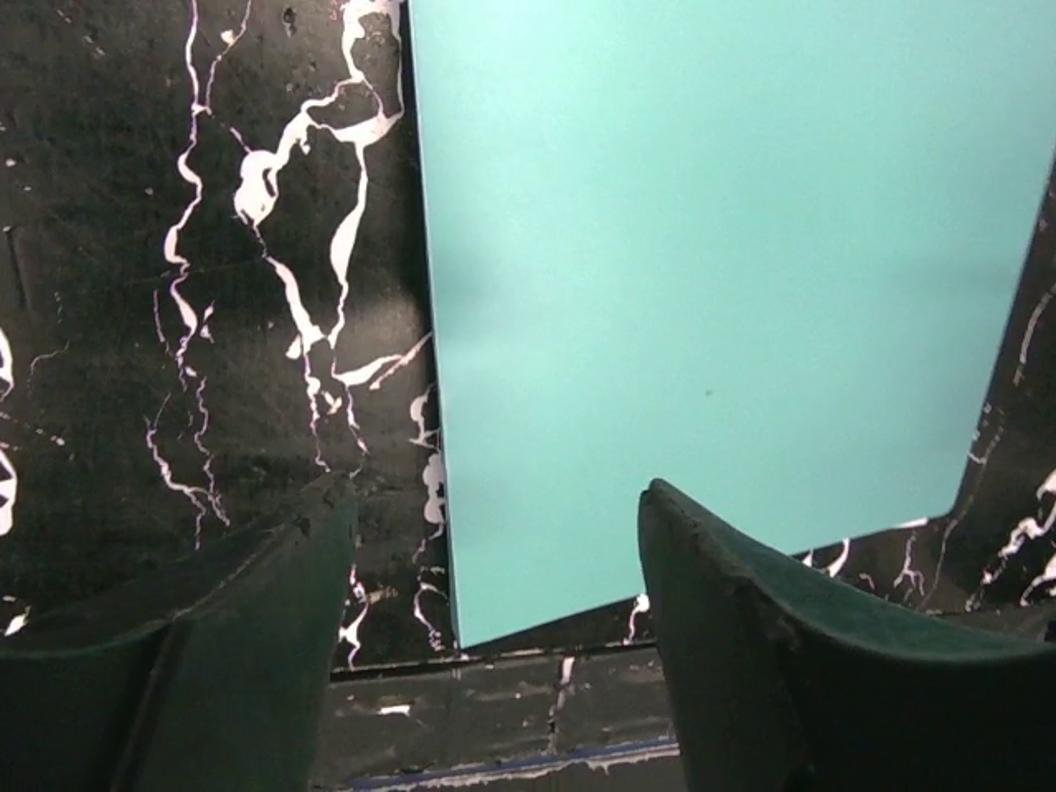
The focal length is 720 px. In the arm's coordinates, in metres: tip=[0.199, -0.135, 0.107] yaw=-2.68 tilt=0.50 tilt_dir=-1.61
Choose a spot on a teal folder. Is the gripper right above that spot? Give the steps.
Teal folder: at (735, 177)
Where the gripper would land: (424, 339)
Error right in the image ≈ 0.104 m
Error up in the image ≈ 0.048 m
Image right, in the arm's axes = (cos(yaw), sin(yaw)) = (cos(-2.68), sin(-2.68)) = (-0.895, -0.445)
Image up, in the arm's axes = (-sin(yaw), cos(yaw)) = (0.445, -0.895)
Move = error right × image right + error up × image up = 0.104 × (-0.895, -0.445) + 0.048 × (0.445, -0.895) = (-0.072, -0.089) m
New position = tip + move = (0.199, -0.135) + (-0.072, -0.089) = (0.127, -0.224) m
Distance to move = √((-0.072)² + (-0.089)²) = 0.114 m
Lined up (within 0.02 m)? 0.114 ≥ 0.02, so no
